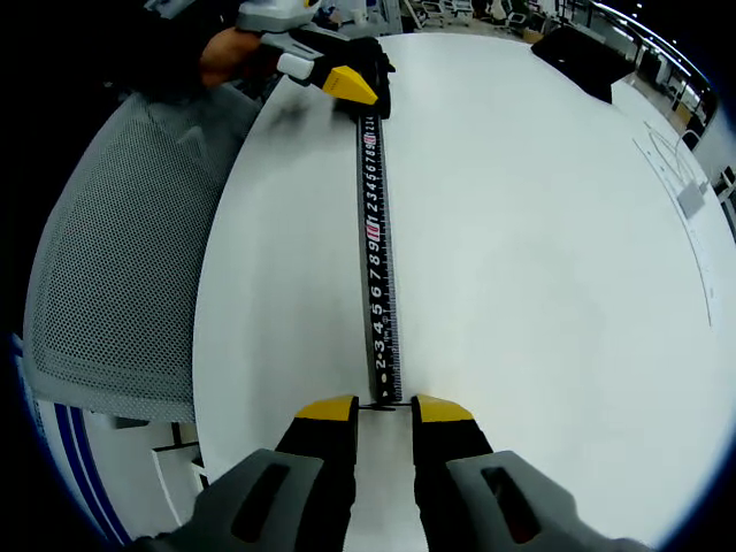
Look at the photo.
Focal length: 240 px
Edge to edge, the black white-numbered steel blade spans 1.9 cm.
The black white-numbered steel blade is at a depth of 14.4 cm.
